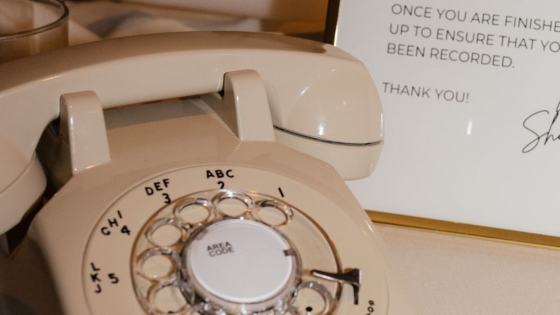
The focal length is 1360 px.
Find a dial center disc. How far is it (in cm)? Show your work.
Location: (240, 262)
Endpoints: (186, 255), (294, 268)
Span in the image = sqrt((294 - 186)**2 + (268 - 255)**2) = 109 px
True span ~ 3.8 cm
Distance from the camera = focal length * true span / span in the image = 1360 * 3.8 / 109 = 47.4 cm
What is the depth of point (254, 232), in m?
0.490
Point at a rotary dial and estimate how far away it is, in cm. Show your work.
Location: (237, 273)
Endpoints: (132, 255), (356, 283)
Span in the image = sqrt((356 - 132)**2 + (283 - 255)**2) = 226 px
True span ~ 7.9 cm
Distance from the camera = focal length * true span / span in the image = 1360 * 7.9 / 226 = 47.5 cm
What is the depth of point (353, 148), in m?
0.575
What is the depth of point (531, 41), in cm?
62.6
